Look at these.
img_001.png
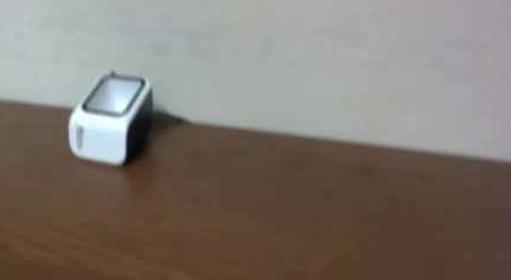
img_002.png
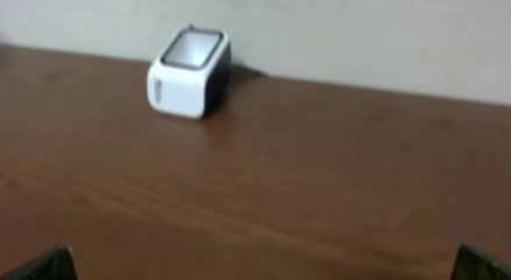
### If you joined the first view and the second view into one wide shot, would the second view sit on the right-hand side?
no

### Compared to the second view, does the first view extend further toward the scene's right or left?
right

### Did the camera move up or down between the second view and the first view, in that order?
up

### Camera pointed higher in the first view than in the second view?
yes

